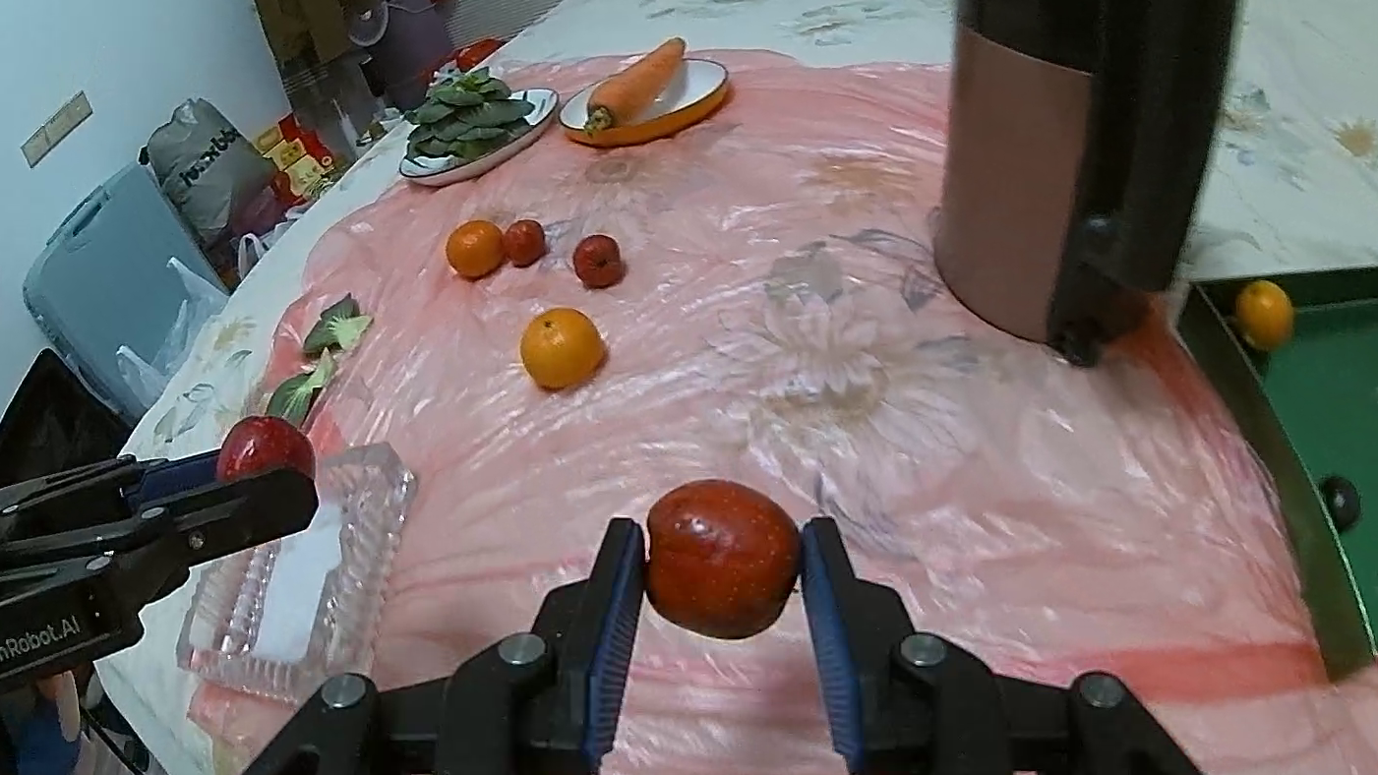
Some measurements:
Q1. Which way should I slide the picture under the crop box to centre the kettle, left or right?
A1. left

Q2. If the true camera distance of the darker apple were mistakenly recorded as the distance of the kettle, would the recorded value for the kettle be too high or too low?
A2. too low

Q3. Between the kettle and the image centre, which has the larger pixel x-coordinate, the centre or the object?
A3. the object

